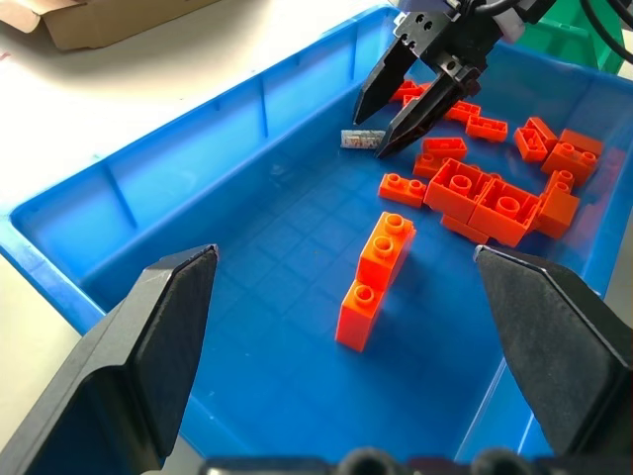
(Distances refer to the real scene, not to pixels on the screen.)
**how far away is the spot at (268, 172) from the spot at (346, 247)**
3.0 in

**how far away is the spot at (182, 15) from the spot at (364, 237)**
13.5 in

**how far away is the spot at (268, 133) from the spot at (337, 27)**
3.9 in

